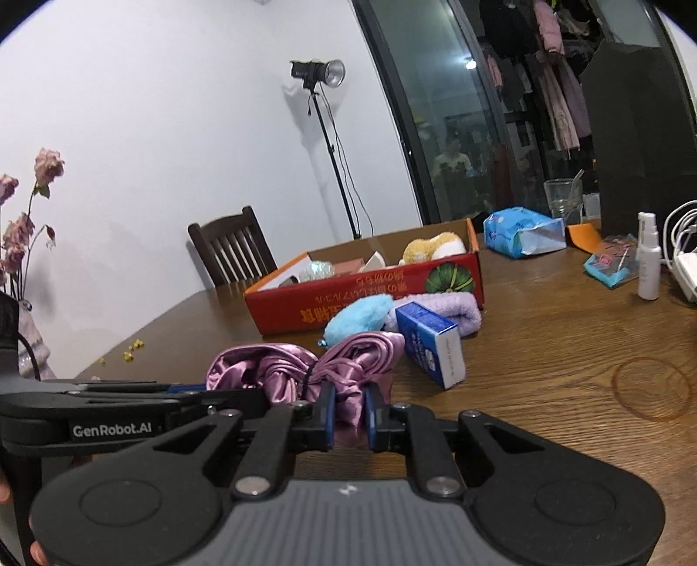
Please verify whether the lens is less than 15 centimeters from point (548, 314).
no
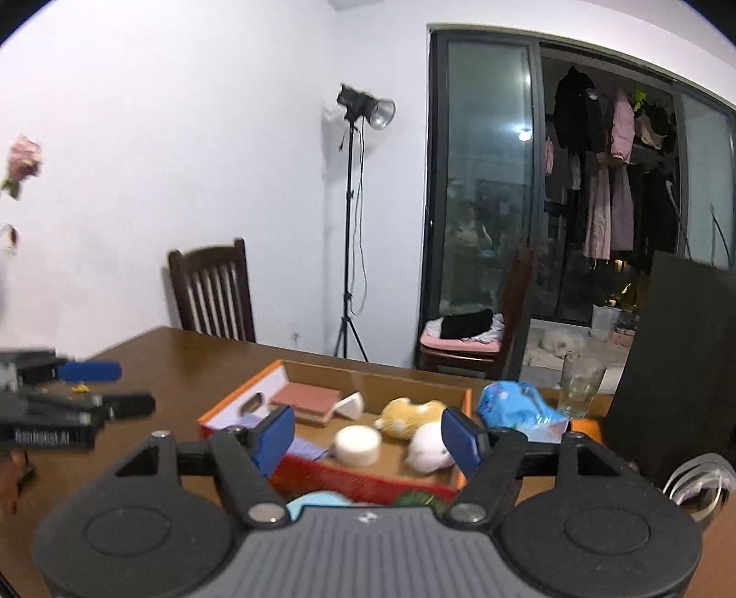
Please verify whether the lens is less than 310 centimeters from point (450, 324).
yes
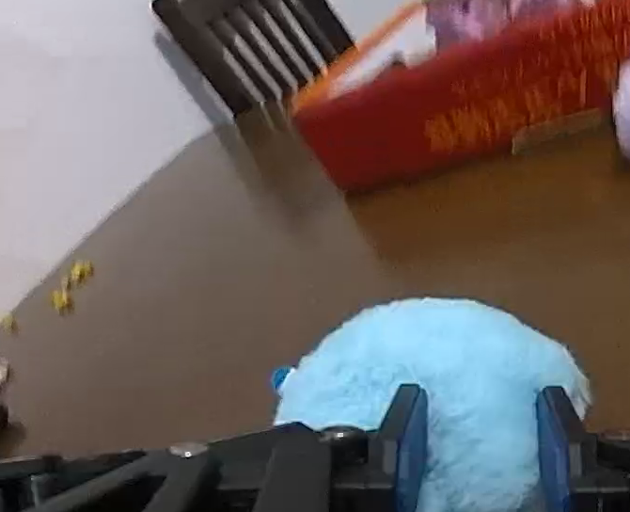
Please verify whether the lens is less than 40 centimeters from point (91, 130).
no
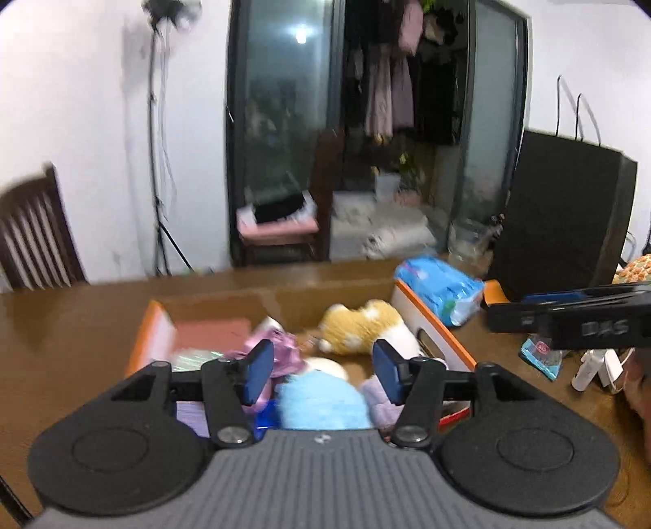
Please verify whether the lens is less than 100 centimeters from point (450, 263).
yes
